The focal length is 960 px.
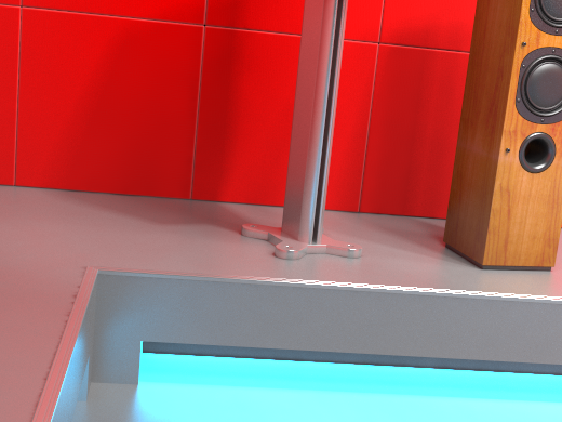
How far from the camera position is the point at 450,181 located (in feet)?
9.41

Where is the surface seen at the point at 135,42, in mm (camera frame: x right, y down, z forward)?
(-405, -468, 2692)

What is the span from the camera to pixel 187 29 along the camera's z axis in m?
2.70

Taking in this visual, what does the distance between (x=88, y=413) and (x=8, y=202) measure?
0.83 m

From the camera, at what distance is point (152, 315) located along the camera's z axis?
2046 mm

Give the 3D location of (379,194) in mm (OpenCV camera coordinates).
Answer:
(295, -50, 2855)

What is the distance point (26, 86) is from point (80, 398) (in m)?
1.07

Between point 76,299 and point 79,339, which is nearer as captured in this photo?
point 79,339

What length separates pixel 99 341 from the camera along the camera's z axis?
6.72 feet

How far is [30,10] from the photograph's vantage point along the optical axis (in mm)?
2646

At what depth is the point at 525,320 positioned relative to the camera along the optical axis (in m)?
2.13

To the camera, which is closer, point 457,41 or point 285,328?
point 285,328

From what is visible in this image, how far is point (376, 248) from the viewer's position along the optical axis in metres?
2.45

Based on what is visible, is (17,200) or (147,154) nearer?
(17,200)

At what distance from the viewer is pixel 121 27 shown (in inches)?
105

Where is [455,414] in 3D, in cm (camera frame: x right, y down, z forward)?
(38, 45, 208)

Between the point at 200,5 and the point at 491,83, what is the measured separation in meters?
0.86

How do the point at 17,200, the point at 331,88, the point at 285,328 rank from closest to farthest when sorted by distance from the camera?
the point at 285,328 < the point at 331,88 < the point at 17,200

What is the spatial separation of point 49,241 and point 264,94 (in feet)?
2.75

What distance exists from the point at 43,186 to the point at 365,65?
0.99 meters

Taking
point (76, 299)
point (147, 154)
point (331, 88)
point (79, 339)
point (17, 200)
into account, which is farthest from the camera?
point (147, 154)

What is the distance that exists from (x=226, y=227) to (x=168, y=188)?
0.35 metres

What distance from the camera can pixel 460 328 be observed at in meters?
2.12
